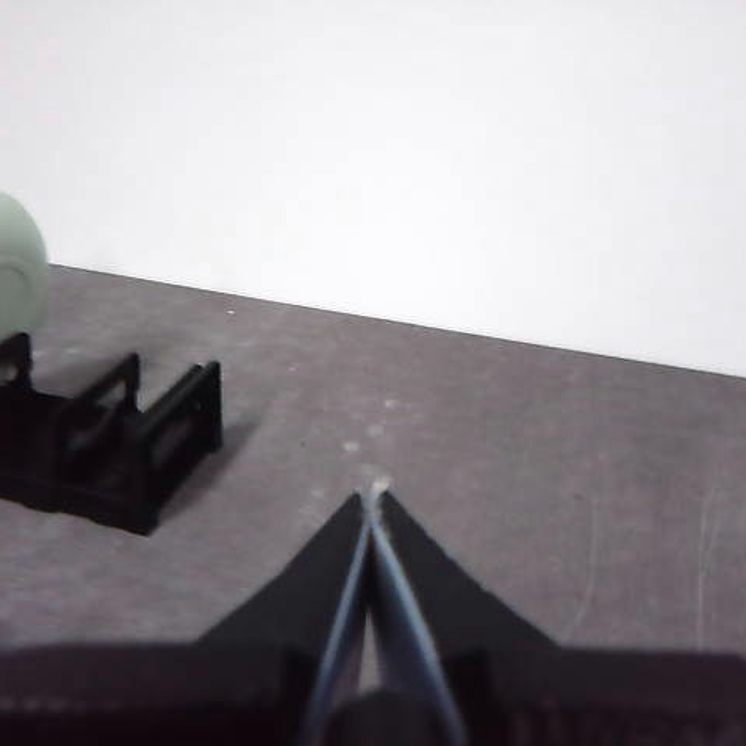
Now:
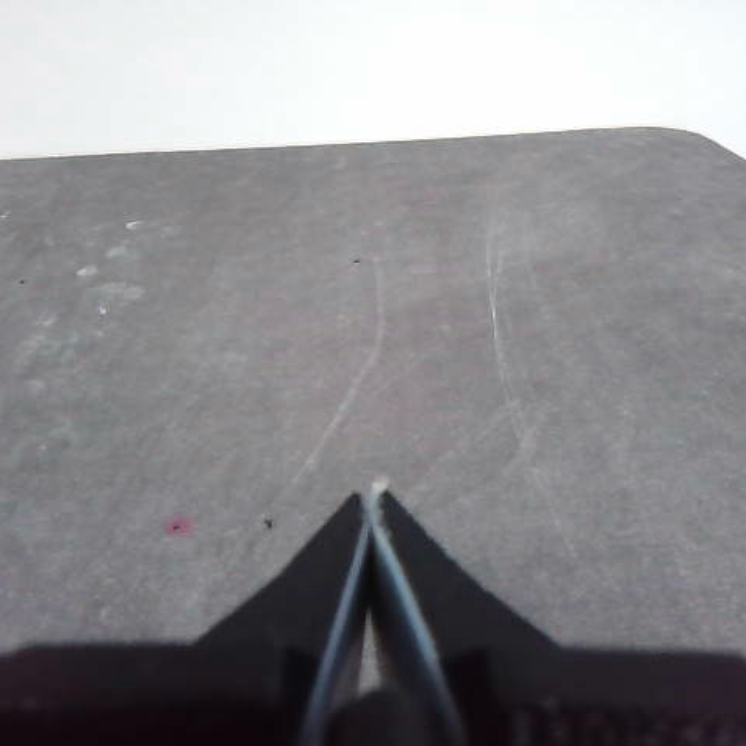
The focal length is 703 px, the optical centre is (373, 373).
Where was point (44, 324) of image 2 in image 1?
[314, 494]
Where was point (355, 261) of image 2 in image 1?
[575, 498]
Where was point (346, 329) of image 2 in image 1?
[559, 574]
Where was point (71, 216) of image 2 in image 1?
[342, 382]
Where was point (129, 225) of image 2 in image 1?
[387, 404]
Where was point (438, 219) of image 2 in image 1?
[659, 467]
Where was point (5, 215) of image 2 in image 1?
[293, 367]
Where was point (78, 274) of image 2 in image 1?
[344, 447]
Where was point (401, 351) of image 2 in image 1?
[606, 615]
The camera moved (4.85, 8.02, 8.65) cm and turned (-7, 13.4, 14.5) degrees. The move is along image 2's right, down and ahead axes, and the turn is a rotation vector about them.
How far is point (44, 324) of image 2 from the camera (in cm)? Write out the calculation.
In image 1: (314, 494)
Lens distortion: small
Without the rotation = (314, 494) rotated by (7, -13.4, -14.5) degrees = (169, 443)
Parallax in x = 169 - 44 = 125 px
Pixels from centre = 169 - 373 = -204 px
Depth = (focal length × move right - pixels from centre × move ahead) / parallax = (703 × 4.85 - (-204) × 8.65) / 125 = (3409.55 - (-1764.6)) / 125 = 5174.15 / 125 = 41.4 cm
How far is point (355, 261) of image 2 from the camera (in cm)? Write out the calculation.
In image 1: (575, 498)
Lens distortion: small
Without the rotation = (575, 498) rotated by (7, -13.4, -14.5) degrees = (418, 377)
Parallax in y = 377 - 261 = 116 px
Pixels from centre = 377 - 373 = 4 px
Depth = (focal length × move down - pixels from centre × move ahead) / parallax = (703 × 8.02 - 4 × 8.65) / 116 = (5638.06 - 34.6) / 116 = 5603.46 / 116 = 48.3 cm
